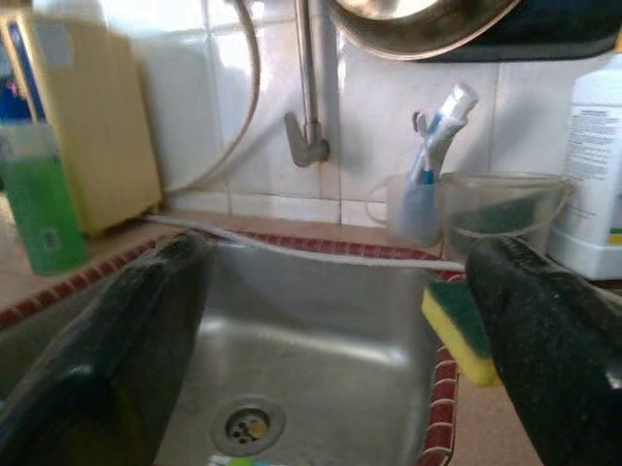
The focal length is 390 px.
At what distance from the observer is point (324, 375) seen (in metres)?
0.503

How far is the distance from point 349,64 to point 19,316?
1.541ft

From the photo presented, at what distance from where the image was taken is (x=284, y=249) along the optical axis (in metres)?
0.512

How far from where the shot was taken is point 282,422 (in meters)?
0.442

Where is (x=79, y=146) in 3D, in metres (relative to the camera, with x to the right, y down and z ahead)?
(-0.306, -0.102, 0.507)

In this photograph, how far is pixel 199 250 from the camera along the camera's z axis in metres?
0.091

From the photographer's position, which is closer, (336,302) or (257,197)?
(336,302)

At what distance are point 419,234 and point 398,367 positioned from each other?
0.548ft

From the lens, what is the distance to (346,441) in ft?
1.355

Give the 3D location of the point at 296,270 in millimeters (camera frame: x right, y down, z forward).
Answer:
(-21, 61, 518)

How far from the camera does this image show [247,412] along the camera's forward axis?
18.17 inches

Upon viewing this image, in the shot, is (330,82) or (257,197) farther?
(257,197)

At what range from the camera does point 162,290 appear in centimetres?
7.0

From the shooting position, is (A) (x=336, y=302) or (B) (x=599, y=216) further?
(A) (x=336, y=302)

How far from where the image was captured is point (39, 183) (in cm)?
42.7

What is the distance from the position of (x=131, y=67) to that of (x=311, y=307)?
0.444 metres

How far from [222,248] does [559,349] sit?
20.51 inches
